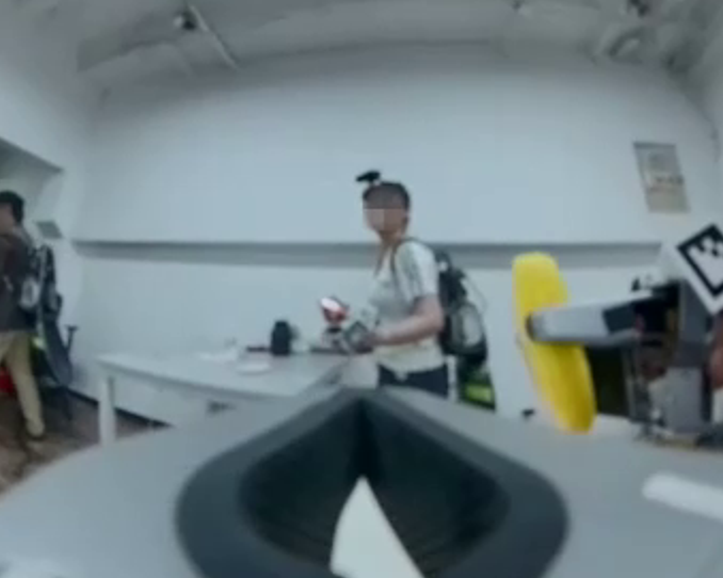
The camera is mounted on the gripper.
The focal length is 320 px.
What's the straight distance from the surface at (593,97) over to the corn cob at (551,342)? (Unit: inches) 106.4 inches
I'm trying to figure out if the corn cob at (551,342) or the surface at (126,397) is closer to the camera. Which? The corn cob at (551,342)
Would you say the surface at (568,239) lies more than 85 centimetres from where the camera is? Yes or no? Yes
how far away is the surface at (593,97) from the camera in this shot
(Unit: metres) 1.832 metres
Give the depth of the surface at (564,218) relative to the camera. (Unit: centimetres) 185.3 centimetres
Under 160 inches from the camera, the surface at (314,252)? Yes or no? Yes
